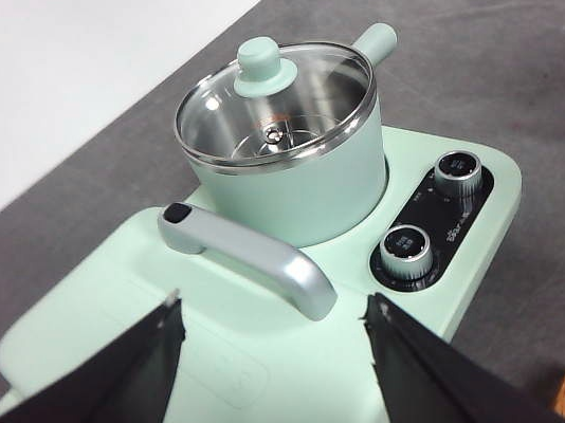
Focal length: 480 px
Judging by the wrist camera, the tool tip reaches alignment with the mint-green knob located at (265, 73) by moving up.
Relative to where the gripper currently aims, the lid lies 0.5 cm right and 0.5 cm up.
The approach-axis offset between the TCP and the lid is 27.3 cm.
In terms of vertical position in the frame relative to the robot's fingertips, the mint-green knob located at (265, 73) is further up.
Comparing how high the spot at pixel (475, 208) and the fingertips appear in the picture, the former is higher.
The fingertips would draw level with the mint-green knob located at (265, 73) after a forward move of 24.9 cm.
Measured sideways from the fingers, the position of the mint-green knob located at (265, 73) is 0.8 cm left.
